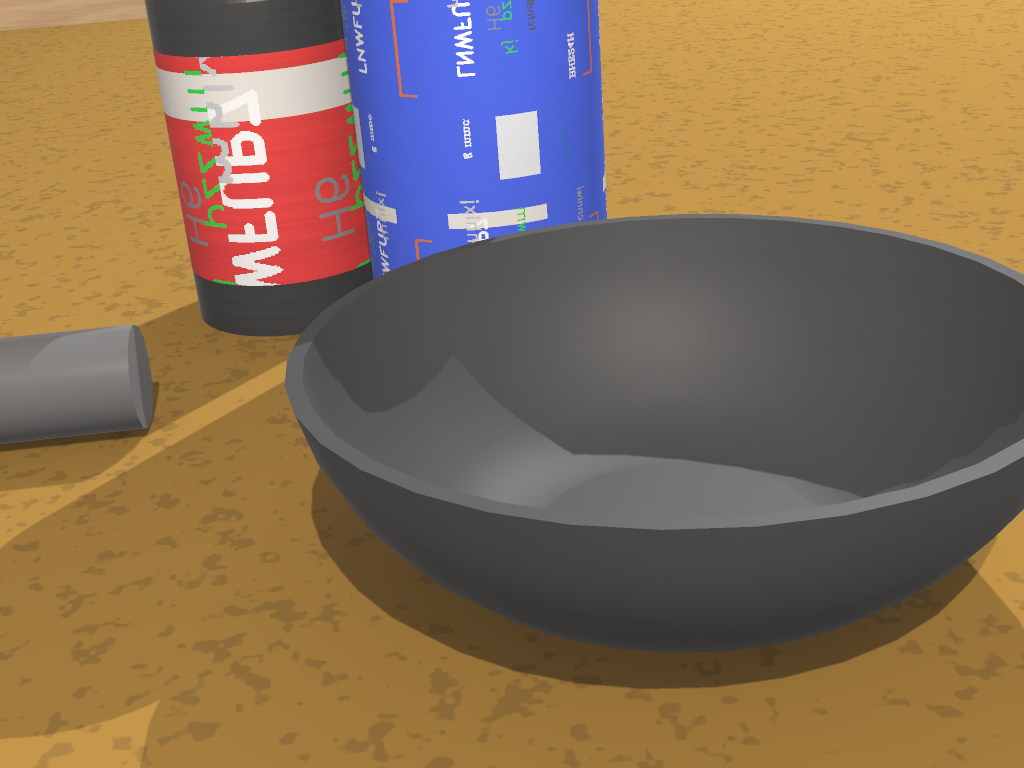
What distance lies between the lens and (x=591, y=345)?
0.29 m

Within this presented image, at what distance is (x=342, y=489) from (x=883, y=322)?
12.5 centimetres

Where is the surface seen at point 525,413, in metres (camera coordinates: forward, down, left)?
(0.276, 0.006, -0.003)

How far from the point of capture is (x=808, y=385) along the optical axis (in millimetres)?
274

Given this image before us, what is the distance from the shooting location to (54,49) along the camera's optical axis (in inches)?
34.43

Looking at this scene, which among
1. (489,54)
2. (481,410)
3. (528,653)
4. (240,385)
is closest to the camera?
(528,653)

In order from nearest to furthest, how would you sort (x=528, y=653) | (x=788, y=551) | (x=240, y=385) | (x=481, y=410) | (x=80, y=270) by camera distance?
(x=788, y=551)
(x=528, y=653)
(x=481, y=410)
(x=240, y=385)
(x=80, y=270)

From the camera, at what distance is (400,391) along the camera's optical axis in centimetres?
26.0

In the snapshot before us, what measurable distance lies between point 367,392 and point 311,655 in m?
0.05

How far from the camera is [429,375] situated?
0.27 m

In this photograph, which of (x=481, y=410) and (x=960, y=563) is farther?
(x=481, y=410)

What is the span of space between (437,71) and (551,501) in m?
0.10

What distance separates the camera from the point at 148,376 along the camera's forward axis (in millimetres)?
316

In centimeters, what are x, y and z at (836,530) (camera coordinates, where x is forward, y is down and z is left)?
(16.9, 1.9, -4.2)

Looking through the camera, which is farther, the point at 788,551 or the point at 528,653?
the point at 528,653

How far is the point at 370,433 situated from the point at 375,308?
2.9cm

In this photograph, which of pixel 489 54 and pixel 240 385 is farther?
pixel 240 385

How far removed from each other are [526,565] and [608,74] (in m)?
0.52

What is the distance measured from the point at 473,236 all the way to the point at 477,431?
0.06 meters

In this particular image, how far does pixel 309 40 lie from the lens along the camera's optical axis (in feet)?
1.10

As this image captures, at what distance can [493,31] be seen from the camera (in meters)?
0.29

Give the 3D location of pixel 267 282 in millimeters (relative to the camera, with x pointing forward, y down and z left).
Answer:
(355, -28, 67)

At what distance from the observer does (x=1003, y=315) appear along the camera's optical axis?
0.24 m
